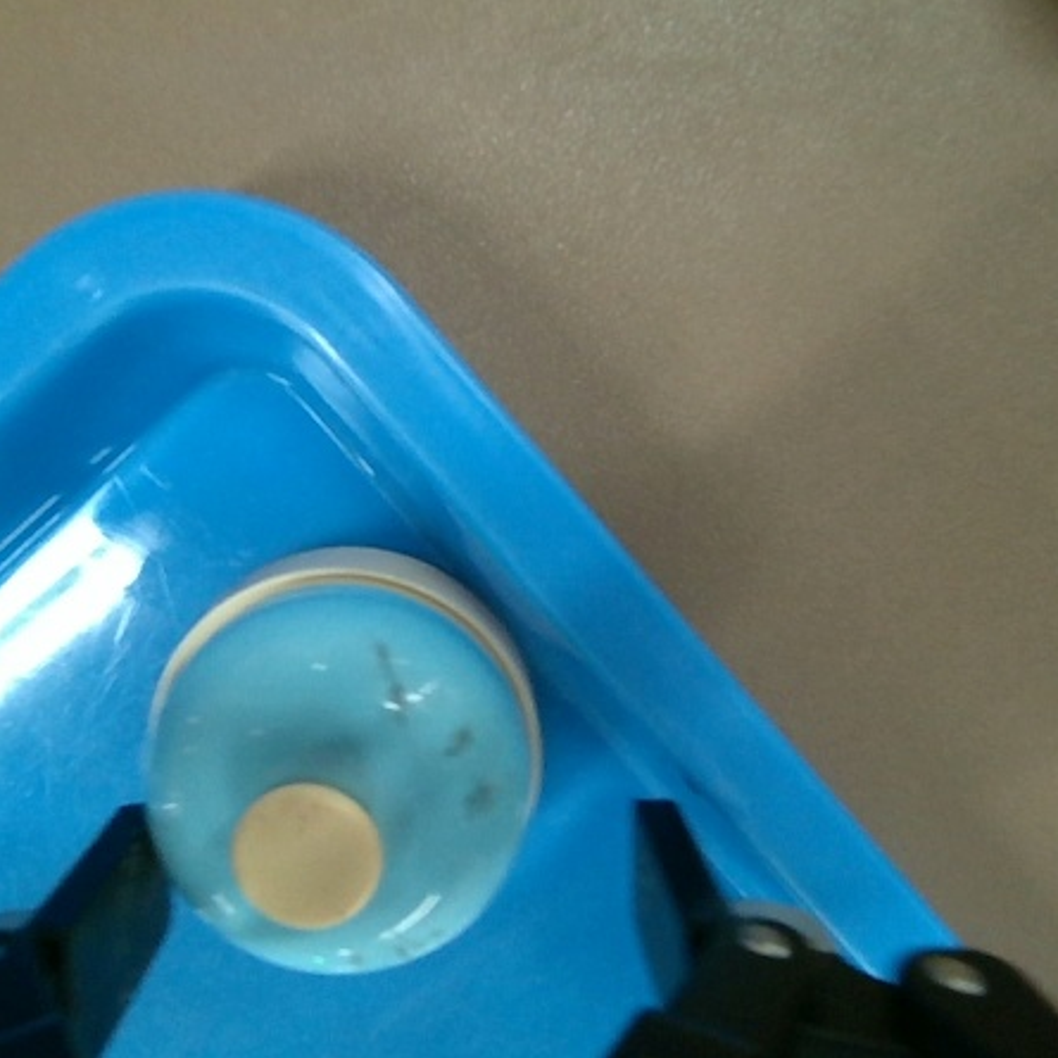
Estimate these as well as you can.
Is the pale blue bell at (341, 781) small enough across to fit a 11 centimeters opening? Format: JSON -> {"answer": true}
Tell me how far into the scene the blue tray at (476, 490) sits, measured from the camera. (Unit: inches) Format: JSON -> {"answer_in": 4.9}
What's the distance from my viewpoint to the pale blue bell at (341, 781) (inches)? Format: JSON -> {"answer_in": 4.8}
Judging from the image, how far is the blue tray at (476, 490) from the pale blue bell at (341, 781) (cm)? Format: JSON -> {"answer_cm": 4.2}
